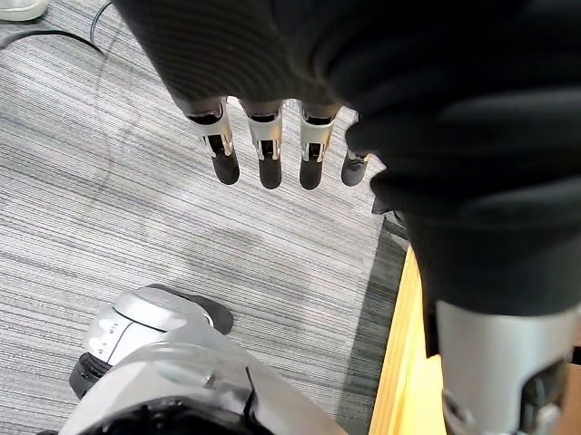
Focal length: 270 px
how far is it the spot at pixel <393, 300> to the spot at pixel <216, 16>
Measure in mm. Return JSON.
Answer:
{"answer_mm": 749}
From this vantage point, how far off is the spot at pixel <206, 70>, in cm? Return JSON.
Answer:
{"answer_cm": 7.6}
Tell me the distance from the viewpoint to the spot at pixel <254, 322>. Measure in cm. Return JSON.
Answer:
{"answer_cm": 57.0}
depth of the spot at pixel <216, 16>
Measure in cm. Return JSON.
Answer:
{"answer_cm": 5.7}
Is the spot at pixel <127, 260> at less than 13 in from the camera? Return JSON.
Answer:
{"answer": false}
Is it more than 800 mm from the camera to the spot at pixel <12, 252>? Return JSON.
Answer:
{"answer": false}
